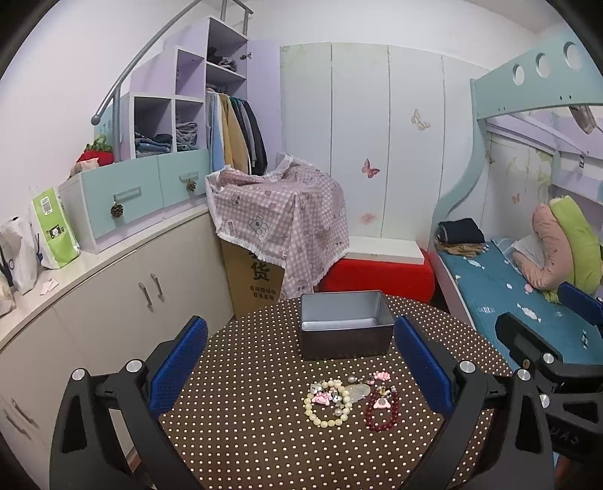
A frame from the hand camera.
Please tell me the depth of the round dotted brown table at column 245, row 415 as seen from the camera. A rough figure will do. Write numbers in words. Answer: two hundred forty-eight millimetres
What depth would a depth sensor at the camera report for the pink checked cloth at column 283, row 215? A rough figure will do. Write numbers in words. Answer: nine hundred forty-eight millimetres
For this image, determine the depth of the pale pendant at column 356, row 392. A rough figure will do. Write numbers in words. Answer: two hundred seventy-two millimetres
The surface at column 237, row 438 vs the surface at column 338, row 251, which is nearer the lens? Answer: the surface at column 237, row 438
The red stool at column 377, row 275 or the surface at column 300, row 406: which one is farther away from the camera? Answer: the red stool at column 377, row 275
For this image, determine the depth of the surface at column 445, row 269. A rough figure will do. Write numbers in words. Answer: one thousand one hundred eighty-eight millimetres
